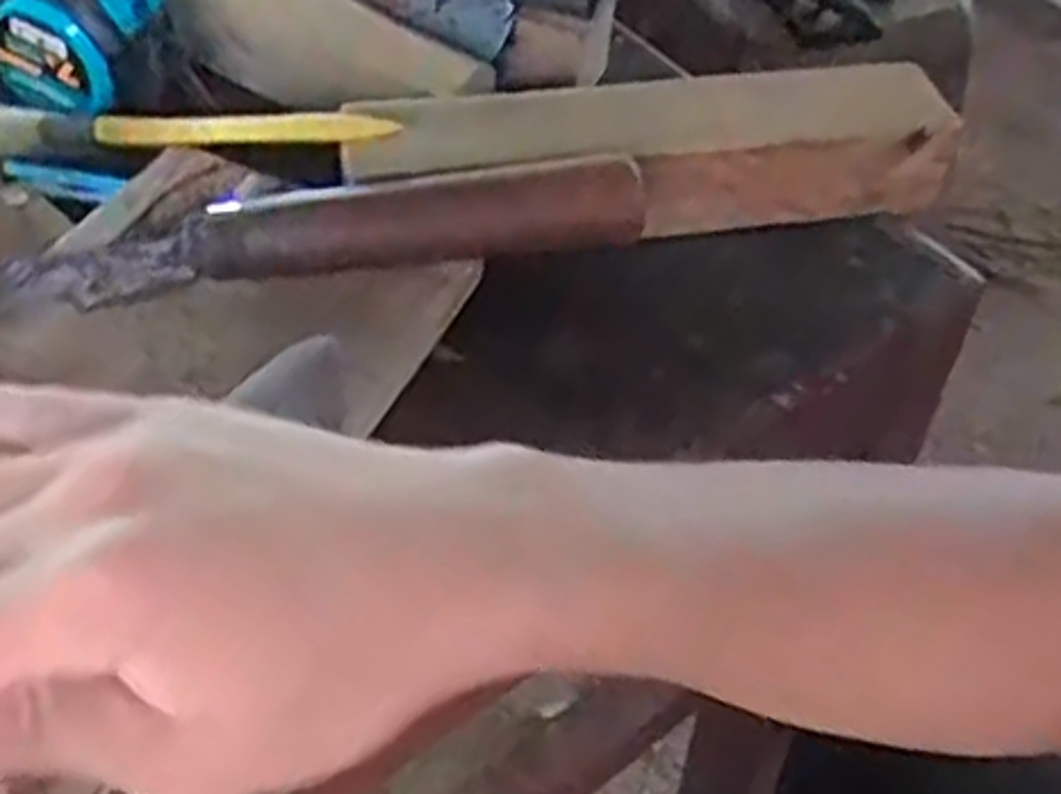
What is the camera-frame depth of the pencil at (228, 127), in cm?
47.4
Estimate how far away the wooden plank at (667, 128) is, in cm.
51.9
